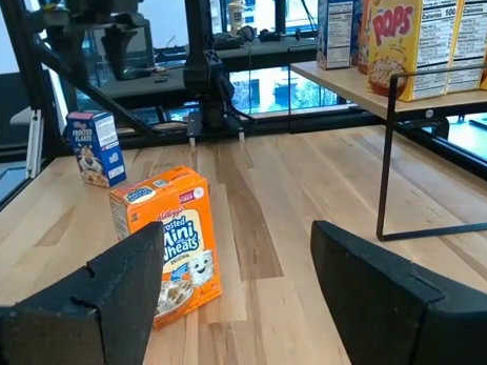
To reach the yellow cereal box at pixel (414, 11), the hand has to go right.
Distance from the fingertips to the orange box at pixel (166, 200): 6.5 inches.
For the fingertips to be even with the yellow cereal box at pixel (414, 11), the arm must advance 9.8 inches.
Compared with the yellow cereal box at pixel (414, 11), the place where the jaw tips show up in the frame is lower.
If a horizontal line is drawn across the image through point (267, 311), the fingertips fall above it.
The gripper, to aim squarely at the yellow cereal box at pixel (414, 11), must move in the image up.
